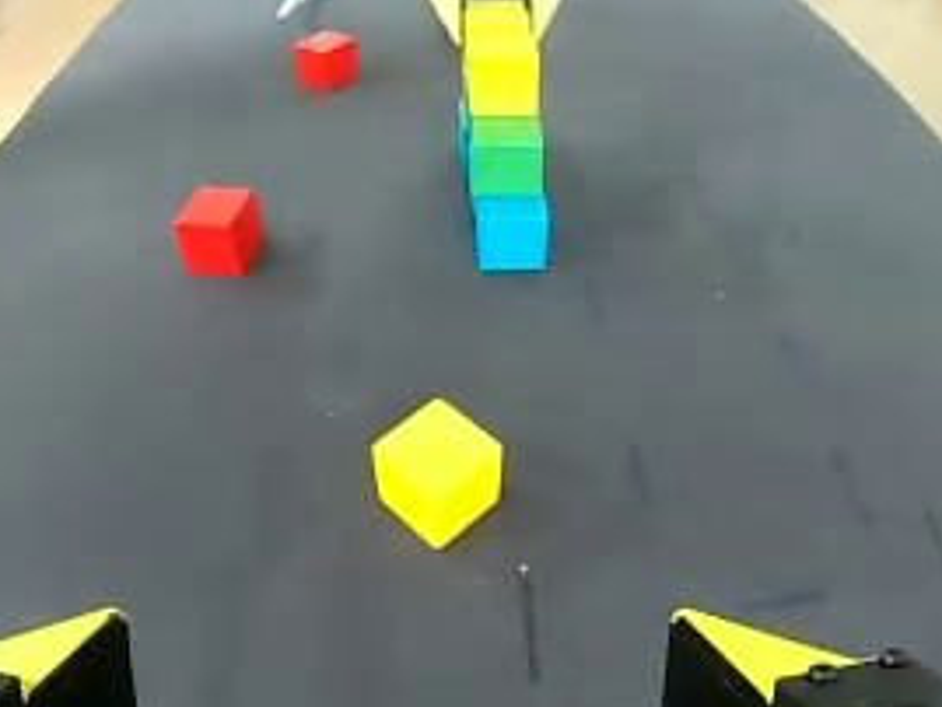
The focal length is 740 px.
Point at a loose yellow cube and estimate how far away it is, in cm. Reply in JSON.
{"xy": [442, 467], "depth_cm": 22.4}
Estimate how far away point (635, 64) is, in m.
0.473
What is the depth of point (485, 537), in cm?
24.0
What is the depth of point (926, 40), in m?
2.370
